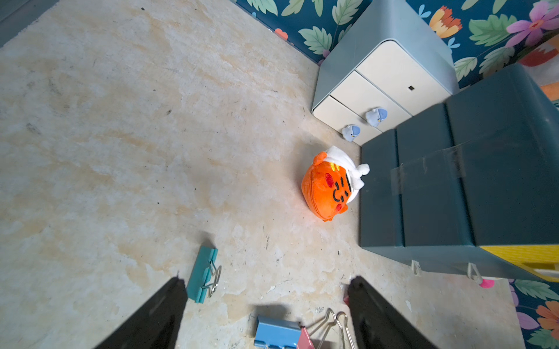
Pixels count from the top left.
the depth at the blue binder clip at (204, 269)?
Answer: 21.3cm
What's the camera depth reading for the drawer at (389, 67)?
Answer: 27.8cm
Say the move that gets the fingers lined up with the drawer at (389, 67).
Answer: right: 16.9cm / up: 9.2cm
Tell me whether the blue binder clip at (204, 269) is left or right of the end effector.
Answer: left
